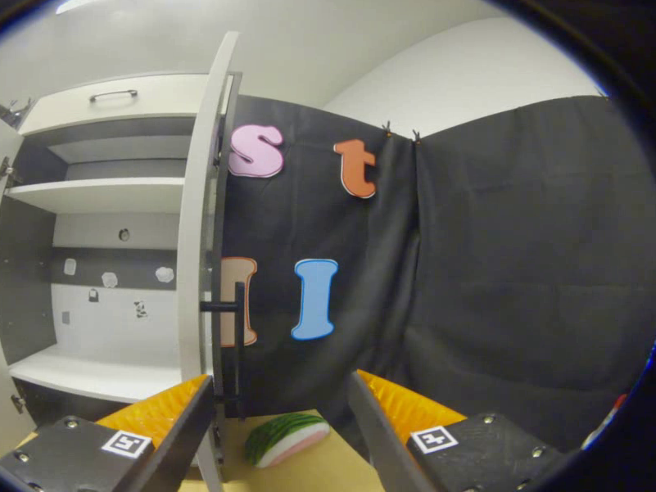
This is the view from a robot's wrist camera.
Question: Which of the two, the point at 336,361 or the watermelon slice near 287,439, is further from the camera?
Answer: point at 336,361

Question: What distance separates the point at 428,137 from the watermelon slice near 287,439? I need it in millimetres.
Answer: 1386

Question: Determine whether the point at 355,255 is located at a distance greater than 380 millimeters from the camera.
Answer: Yep

